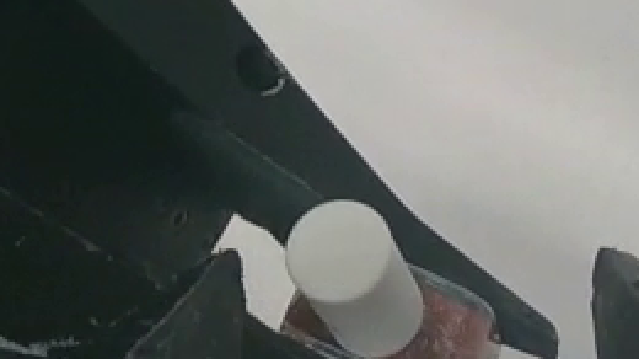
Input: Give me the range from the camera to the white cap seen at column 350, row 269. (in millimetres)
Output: 136 mm
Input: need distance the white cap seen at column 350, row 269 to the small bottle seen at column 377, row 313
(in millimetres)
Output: 11 mm
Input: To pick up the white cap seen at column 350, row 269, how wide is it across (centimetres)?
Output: 1.5 cm
